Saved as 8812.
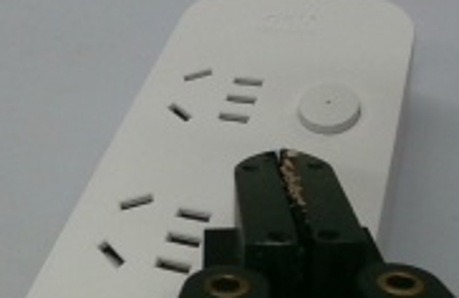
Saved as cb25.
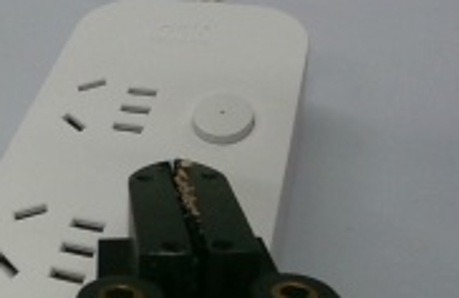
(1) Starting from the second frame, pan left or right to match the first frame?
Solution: left
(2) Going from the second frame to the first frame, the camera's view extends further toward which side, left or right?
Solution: left
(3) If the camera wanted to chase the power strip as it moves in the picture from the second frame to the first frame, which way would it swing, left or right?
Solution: right
